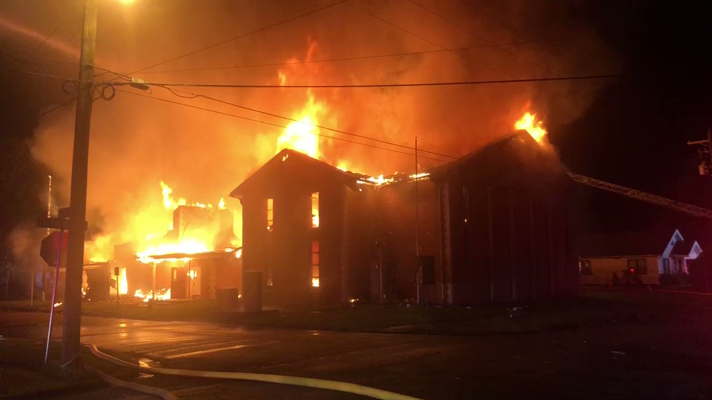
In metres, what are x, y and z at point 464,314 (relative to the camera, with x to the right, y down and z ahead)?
(4.19, 4.45, 21.08)

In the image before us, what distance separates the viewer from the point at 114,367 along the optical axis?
1049 centimetres

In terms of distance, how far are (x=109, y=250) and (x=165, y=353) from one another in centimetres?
4277

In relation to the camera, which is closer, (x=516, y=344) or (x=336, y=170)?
(x=516, y=344)

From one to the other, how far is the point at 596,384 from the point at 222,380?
612cm

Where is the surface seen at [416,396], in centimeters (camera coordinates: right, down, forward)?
(86, 280, 778)

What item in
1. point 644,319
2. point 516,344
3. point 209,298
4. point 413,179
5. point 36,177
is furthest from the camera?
point 36,177

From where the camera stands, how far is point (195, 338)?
15742 mm

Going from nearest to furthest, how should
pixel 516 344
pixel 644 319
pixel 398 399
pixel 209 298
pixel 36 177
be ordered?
pixel 398 399 < pixel 516 344 < pixel 644 319 < pixel 209 298 < pixel 36 177

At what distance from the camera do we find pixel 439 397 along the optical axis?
25.4 feet

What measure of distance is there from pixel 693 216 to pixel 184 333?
171 feet

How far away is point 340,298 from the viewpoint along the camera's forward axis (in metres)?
27.2

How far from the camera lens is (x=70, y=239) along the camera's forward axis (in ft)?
33.6

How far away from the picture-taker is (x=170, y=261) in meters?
37.0

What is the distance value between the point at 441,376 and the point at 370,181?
63.1ft

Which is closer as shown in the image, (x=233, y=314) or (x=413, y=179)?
(x=233, y=314)

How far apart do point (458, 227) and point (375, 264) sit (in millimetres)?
4887

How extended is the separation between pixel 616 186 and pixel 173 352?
4446 centimetres

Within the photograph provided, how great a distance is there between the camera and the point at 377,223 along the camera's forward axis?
92.3ft

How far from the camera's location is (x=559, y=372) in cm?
955

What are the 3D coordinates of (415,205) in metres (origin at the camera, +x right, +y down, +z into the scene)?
(2.93, 0.27, 27.11)

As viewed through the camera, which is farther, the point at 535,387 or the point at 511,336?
the point at 511,336

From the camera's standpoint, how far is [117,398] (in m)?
8.30
